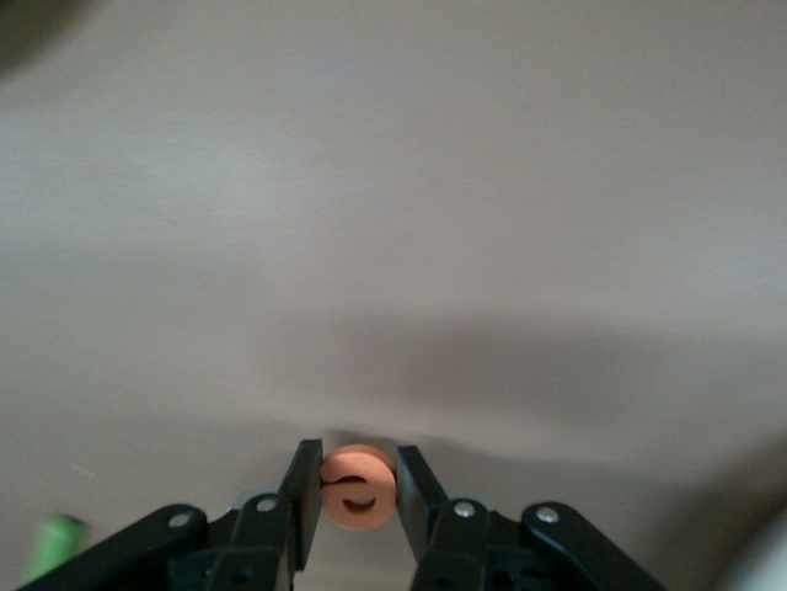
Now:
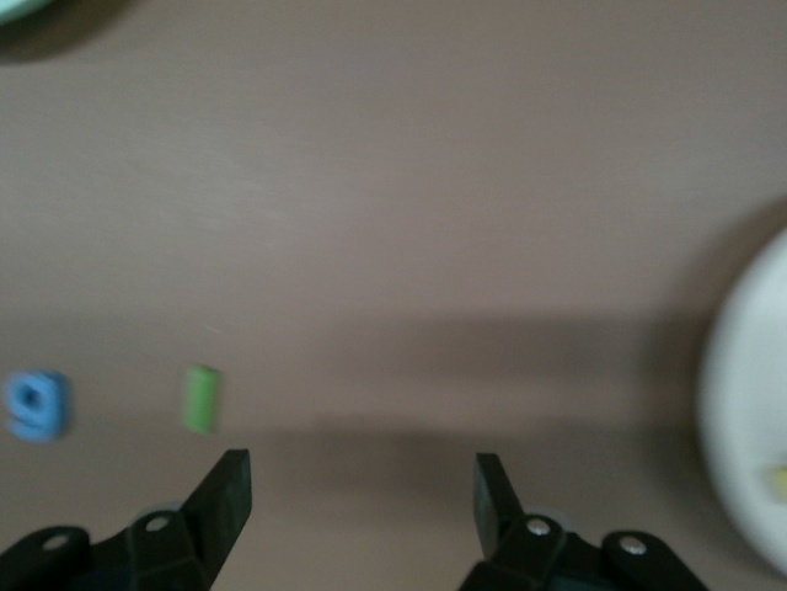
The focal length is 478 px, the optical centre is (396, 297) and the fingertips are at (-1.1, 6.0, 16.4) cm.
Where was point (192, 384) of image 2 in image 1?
[46, 545]
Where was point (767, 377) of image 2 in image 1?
out of view
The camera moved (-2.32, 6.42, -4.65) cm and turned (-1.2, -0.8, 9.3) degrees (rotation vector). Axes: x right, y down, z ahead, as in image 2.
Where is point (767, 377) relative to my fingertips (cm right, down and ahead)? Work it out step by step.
Same point in image 1: out of view, so can't triangulate
Estimated depth ≈ 21.5 cm
Right of the camera ≈ 16.9 cm
Down from the camera ≈ 3.6 cm
From the fingertips = (right, down, depth) - fingertips = (16.9, 3.6, 21.5) - (-1.1, 6.0, 16.4) = (18.0, -2.4, 5.1) cm
Between the fingers? no
